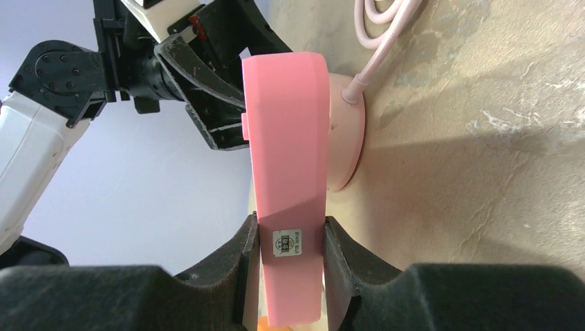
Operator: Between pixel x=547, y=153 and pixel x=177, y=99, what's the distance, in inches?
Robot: About 11.1 inches apart.
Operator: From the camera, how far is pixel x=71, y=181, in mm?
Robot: Looks like 621 millimeters.
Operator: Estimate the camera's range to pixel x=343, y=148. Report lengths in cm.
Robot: That's 21.9 centimeters.
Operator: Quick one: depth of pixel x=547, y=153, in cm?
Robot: Depth: 10.2 centimeters.
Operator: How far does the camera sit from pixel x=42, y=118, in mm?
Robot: The camera is 277 millimeters from pixel x=42, y=118.
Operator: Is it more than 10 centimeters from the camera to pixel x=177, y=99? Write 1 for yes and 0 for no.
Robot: 1
